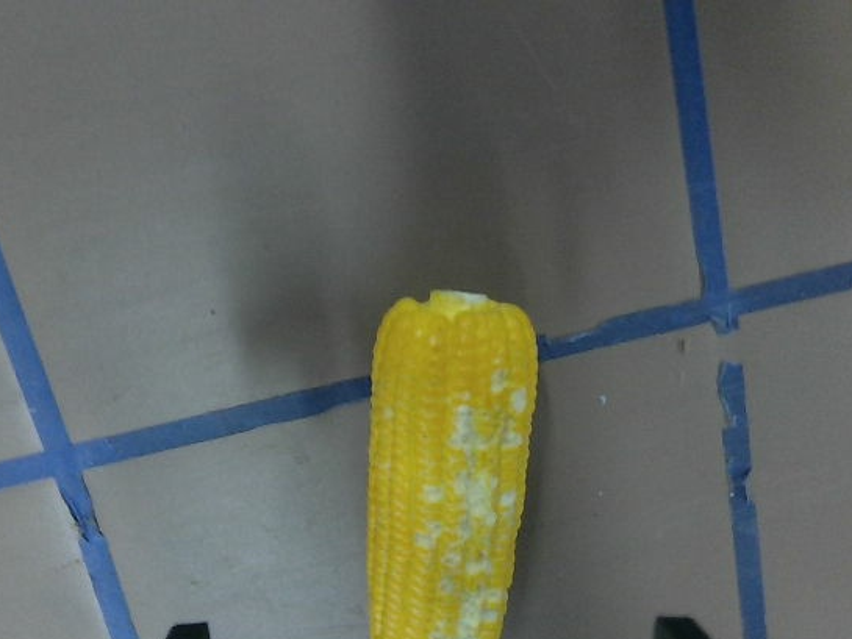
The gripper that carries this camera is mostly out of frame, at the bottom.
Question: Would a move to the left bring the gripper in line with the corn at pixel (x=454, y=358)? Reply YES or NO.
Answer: NO

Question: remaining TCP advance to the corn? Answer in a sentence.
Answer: Ignoring sideways offset, the corn is ahead of the fingertips along the tool axis by 2.2in.

